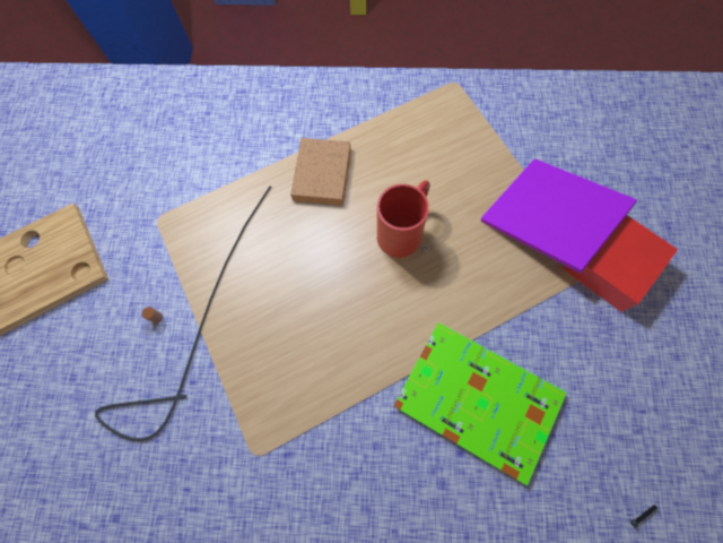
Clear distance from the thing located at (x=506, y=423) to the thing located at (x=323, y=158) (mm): 236
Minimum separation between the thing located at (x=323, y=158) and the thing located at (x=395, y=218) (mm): 68
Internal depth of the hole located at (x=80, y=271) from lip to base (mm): 10
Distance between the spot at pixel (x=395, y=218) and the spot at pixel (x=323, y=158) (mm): 151
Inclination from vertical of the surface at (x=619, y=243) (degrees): 90
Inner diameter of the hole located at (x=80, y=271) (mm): 29
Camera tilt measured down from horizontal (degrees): 71
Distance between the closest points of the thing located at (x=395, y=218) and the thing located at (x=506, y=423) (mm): 111
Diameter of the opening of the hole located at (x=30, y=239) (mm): 30
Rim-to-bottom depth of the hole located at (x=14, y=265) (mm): 6
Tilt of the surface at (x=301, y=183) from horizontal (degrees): 0
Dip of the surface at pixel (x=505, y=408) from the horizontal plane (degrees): 0
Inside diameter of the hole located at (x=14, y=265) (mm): 32
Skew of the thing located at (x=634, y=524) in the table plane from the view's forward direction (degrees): 62
